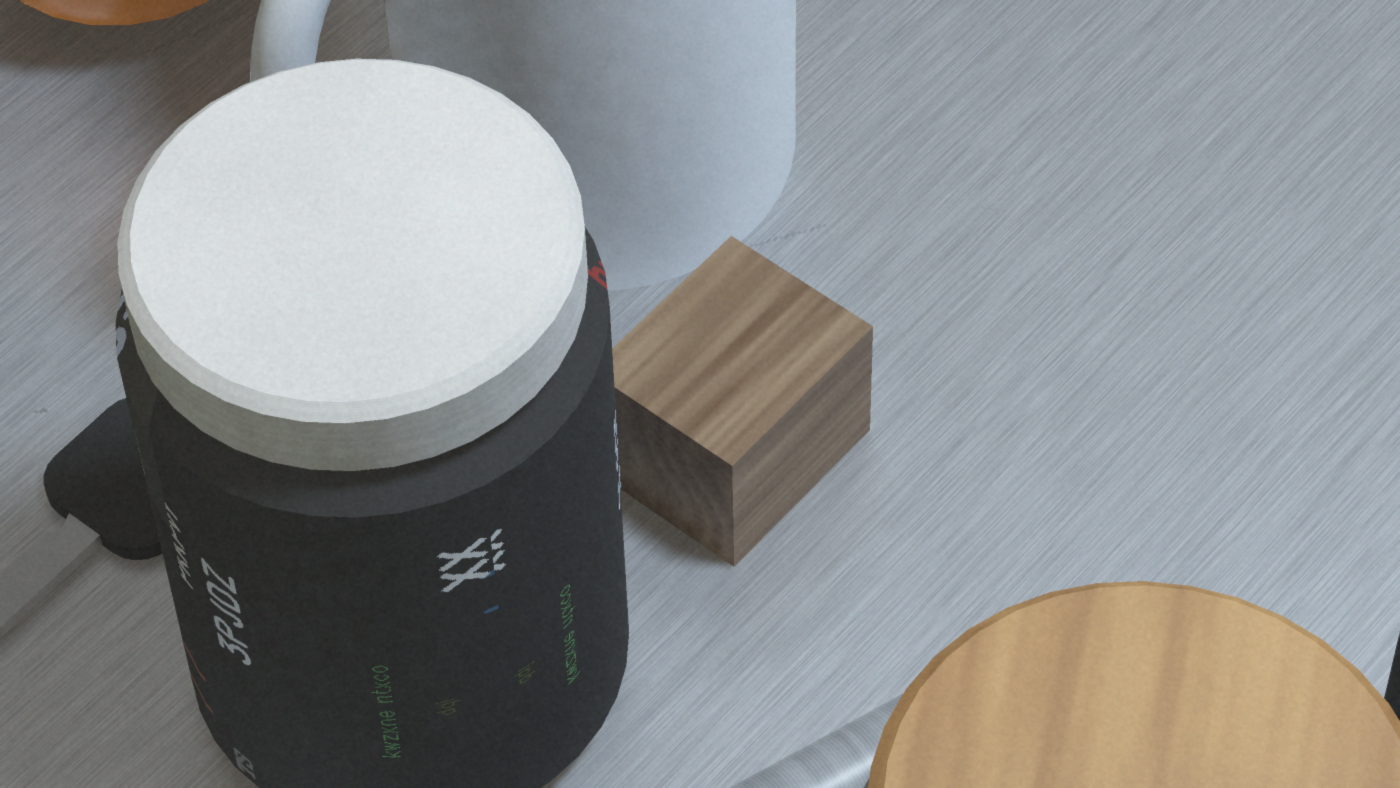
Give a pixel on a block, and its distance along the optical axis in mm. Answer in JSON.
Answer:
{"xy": [738, 398], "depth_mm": 612}

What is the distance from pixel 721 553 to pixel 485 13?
9.6cm

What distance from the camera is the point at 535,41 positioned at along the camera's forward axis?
611mm

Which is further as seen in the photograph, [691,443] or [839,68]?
[839,68]

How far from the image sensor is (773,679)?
2.015ft

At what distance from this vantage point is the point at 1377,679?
61.2 cm

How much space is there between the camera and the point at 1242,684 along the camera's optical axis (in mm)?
461

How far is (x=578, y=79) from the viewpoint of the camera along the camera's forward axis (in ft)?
2.025

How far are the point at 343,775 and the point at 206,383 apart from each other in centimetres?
8.9

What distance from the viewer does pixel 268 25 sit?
23.11 inches

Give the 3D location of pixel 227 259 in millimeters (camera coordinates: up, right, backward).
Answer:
(18, -65, -525)

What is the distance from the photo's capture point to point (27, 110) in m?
0.688

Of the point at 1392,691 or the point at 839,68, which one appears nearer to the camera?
the point at 1392,691

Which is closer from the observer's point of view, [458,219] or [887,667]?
[458,219]

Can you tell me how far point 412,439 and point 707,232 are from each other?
151mm

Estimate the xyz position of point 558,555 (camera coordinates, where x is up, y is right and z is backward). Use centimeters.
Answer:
(-2.3, -2.0, -55.4)

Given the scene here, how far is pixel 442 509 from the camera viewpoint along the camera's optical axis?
1.726 feet

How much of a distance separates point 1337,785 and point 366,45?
0.299 meters
